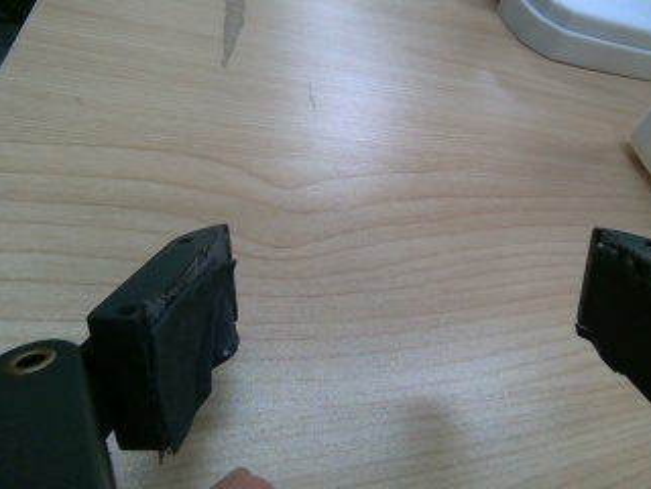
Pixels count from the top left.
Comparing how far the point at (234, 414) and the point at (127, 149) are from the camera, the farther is the point at (127, 149).
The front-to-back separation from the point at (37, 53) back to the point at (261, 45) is 0.04 metres.
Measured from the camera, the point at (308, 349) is 0.12 metres away.
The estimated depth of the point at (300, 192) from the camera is 0.15 metres.
